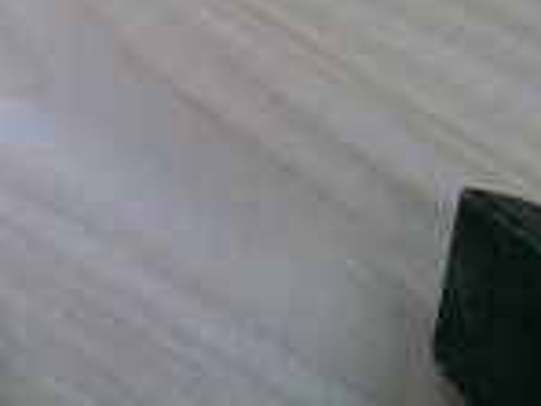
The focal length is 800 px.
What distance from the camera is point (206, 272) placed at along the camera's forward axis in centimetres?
11.2

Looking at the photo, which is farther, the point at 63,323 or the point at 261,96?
the point at 261,96

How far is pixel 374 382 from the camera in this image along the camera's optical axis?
0.110m

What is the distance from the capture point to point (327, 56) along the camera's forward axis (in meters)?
0.134

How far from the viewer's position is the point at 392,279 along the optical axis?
11.8 cm

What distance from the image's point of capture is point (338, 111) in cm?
12.9

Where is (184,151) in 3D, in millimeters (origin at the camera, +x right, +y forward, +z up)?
(-13, 120, 8)

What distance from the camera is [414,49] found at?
0.138m

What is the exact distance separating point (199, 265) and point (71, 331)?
0.79 inches

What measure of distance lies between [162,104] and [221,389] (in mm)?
44

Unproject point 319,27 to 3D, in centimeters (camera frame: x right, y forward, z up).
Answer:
(0.8, 13.6, 2.9)

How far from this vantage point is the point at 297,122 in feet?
0.415

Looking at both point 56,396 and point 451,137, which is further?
point 451,137

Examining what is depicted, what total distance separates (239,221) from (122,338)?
24 mm

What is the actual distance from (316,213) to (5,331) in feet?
0.155

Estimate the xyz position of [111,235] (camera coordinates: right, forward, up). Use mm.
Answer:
(-22, 111, -5)

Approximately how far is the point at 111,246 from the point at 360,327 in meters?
0.035

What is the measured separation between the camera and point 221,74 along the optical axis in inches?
5.02

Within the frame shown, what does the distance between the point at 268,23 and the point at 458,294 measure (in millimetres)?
60

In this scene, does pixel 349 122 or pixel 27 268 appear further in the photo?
pixel 349 122

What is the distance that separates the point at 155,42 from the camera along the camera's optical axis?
128 millimetres
